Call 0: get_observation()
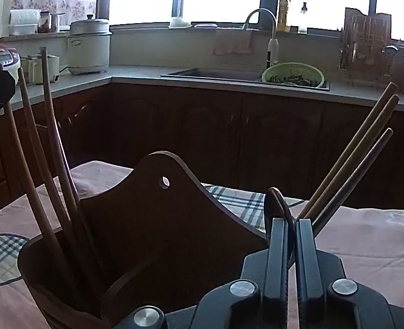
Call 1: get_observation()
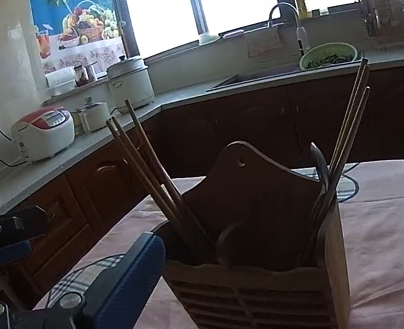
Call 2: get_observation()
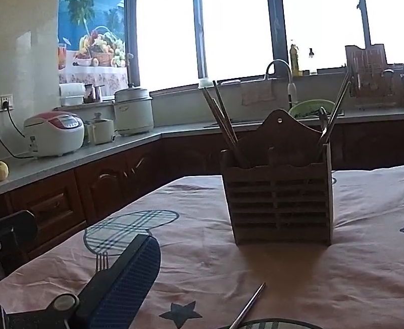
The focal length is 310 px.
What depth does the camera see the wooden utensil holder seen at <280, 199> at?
Approx. 0.41 m.
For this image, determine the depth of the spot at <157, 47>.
Approx. 2.66 m.
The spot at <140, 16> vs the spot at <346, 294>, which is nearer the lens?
The spot at <346, 294>.
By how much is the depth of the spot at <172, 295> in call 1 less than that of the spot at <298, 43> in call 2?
1.75 m.
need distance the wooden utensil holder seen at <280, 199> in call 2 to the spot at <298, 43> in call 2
Approx. 2.06 m.
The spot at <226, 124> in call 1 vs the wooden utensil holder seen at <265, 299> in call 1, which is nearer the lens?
The wooden utensil holder seen at <265, 299> in call 1.
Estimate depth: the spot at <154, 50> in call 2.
Approx. 2.67 m.
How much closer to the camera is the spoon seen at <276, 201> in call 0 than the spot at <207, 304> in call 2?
0.18 m.
